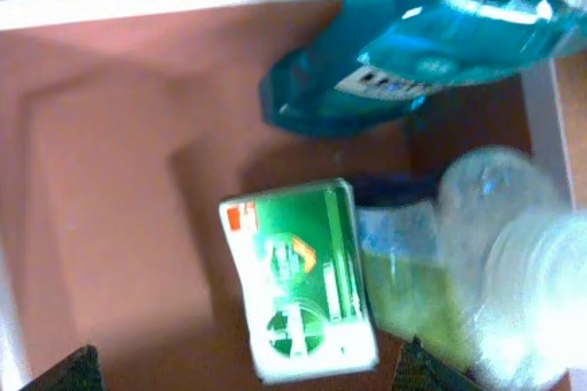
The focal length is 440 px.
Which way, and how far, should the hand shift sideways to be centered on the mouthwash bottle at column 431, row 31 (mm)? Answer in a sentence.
To be in line with the mouthwash bottle at column 431, row 31, the fingertips should slide 49 millimeters right.
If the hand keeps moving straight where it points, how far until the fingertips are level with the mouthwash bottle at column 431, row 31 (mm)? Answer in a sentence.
Moving straight along its axis, the tool tip reaches the level of the mouthwash bottle at column 431, row 31 after 56 millimeters.
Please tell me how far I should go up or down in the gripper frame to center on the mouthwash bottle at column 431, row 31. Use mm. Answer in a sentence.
In the gripper frame, the vertical correction needed to align with the mouthwash bottle at column 431, row 31 is 65 millimeters up.
